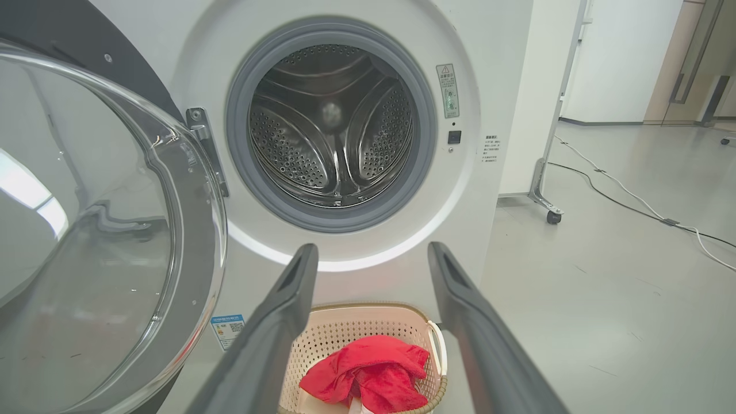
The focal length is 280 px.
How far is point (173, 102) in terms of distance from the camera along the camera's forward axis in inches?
13.32

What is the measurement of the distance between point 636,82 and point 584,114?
53.7 centimetres

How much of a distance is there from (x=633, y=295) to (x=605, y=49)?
270.2cm

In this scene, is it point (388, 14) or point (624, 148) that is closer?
point (388, 14)

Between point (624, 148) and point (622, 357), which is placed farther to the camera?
point (624, 148)

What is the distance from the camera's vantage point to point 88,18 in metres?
0.22

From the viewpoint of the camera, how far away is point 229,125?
0.41 m

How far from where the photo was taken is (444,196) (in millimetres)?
503

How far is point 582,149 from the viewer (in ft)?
6.68

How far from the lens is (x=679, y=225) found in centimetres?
106.5

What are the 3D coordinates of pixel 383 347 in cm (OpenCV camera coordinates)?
(2.4, 23.1, 45.1)

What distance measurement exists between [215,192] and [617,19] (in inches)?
134.91

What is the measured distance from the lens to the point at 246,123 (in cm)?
41.5

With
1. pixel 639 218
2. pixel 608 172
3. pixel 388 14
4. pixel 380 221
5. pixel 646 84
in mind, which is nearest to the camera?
pixel 388 14

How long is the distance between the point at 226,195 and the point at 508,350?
46.8 centimetres

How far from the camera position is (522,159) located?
1.14m

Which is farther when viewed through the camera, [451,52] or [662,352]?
[662,352]

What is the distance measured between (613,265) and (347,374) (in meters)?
0.90

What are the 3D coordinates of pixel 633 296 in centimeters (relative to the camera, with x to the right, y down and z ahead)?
(70.8, 25.3, 73.6)

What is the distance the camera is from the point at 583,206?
1.23 metres

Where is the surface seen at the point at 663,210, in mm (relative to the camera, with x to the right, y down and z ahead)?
(1283, 34, 1187)

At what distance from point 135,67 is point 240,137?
6.10 inches

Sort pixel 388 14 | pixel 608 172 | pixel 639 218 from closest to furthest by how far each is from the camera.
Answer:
1. pixel 388 14
2. pixel 639 218
3. pixel 608 172
